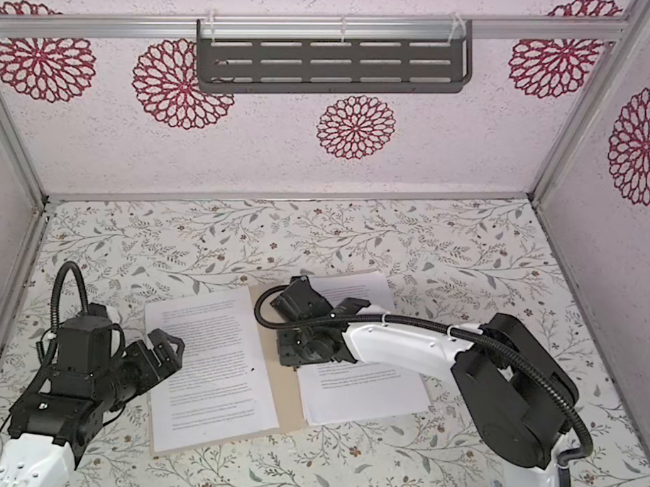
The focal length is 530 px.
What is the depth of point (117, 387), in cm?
68.1
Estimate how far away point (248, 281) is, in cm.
108.1
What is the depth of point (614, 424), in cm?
89.7
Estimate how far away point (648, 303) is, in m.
0.938
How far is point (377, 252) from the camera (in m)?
1.139
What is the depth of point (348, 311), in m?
0.706
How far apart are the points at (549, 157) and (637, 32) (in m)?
0.310
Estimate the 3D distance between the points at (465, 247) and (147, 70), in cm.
76.0
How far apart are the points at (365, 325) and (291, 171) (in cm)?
64.1
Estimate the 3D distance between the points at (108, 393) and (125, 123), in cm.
65.2
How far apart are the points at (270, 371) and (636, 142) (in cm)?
78.8
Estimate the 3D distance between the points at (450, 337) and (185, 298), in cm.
61.2
